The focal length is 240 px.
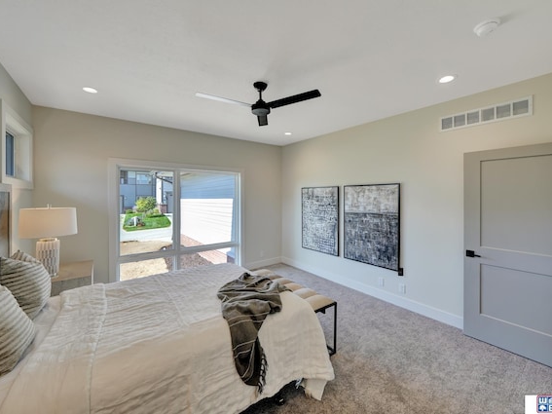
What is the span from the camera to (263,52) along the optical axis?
194 cm

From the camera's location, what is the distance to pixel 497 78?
225 centimetres

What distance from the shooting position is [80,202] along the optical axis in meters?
3.45

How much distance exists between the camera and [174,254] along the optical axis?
4246mm

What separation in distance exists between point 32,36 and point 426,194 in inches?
161

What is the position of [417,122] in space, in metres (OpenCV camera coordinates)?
(1.89, -1.12, 3.10)

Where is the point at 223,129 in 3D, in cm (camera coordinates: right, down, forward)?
(-88, -132, 411)

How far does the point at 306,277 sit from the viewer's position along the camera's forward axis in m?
4.49

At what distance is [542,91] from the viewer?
7.16 ft

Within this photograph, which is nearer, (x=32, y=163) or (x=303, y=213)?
(x=32, y=163)

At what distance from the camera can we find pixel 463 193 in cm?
260

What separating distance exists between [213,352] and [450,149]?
324 centimetres

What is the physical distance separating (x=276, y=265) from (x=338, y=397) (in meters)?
3.51

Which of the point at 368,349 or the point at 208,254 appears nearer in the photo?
the point at 368,349

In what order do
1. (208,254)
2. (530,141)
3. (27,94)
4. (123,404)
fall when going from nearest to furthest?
(123,404) < (530,141) < (27,94) < (208,254)

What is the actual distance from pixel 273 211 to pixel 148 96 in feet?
10.5

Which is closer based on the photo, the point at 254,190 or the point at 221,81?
the point at 221,81

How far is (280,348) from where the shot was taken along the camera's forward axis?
1.71 metres

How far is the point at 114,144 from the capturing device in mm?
3656

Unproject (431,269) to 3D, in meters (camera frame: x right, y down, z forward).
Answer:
(2.02, 0.80, 3.00)

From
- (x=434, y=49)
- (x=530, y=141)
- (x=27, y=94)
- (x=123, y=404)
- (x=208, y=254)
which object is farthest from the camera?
(x=208, y=254)

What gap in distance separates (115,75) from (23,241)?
2225mm

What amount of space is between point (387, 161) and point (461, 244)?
4.73ft
